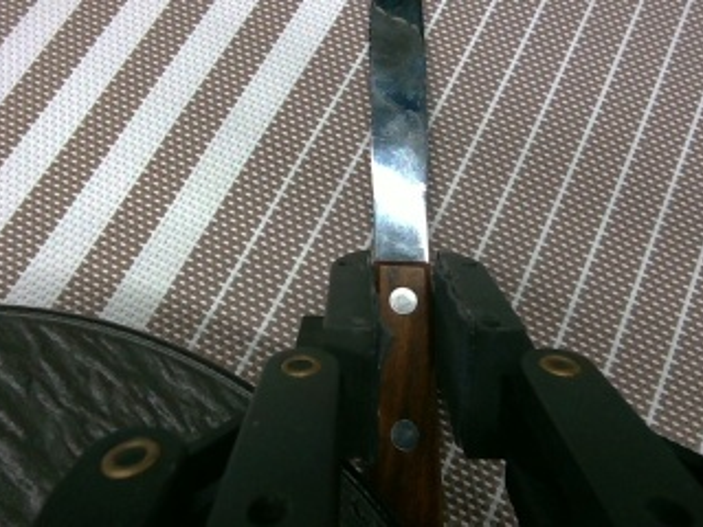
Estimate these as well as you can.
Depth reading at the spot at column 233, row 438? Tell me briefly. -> The spot at column 233, row 438 sits about 6 centimeters away.
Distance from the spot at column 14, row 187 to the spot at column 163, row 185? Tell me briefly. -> It's about 4 centimeters.
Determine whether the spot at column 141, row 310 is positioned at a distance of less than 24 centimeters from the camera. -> Yes.
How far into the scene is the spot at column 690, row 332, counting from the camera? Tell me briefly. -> 11 centimeters.
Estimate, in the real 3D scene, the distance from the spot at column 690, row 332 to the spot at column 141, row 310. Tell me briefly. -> Roughly 13 centimeters.
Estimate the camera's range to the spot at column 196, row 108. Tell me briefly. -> Roughly 13 centimeters.
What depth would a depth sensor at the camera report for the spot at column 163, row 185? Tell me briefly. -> 12 centimeters from the camera.
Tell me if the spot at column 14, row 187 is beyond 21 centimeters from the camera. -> No.
